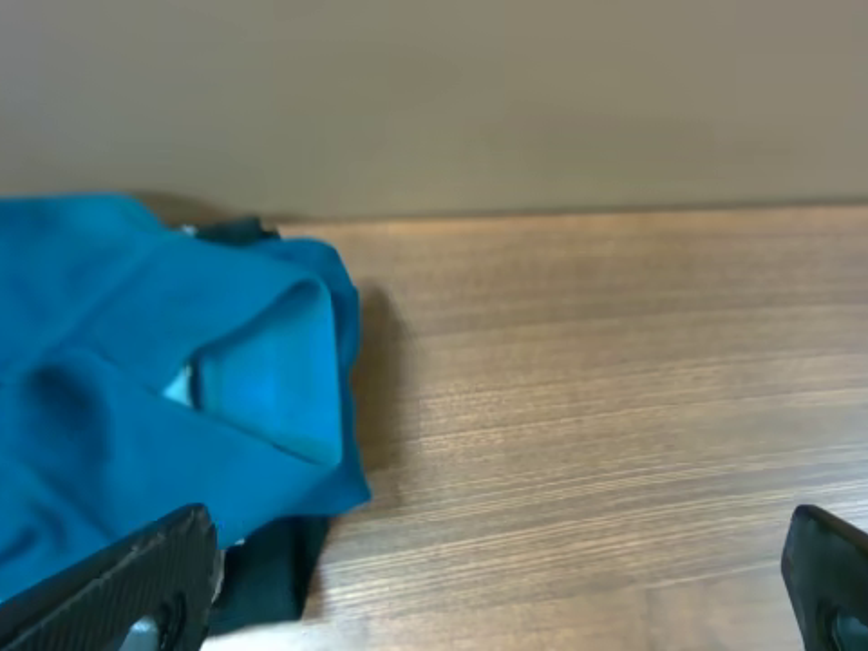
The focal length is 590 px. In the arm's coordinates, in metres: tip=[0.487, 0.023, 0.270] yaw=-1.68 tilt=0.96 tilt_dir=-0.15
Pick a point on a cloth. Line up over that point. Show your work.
Cloth: at (80, 297)
Where the gripper would land: (476, 617)
Offset right in the picture ≈ -0.217 m
Offset up in the picture ≈ 0.147 m
Picture right, in the arm's axes = (cos(yaw), sin(yaw)) = (cos(-1.68), sin(-1.68)) = (-0.109, -0.994)
Picture up, in the arm's axes = (-sin(yaw), cos(yaw)) = (0.994, -0.109)
Move = offset right × picture right + offset up × picture up = -0.217 × (-0.109, -0.994) + 0.147 × (0.994, -0.109) = (0.170, 0.200) m
Goal = tip + move = (0.487, 0.023) + (0.170, 0.200) = (0.657, 0.223) m
Length of the move = √(0.170² + 0.200²) = 0.262 m
Lined up to begin with (within 0.02 m)? 0.262 ≥ 0.02, so no
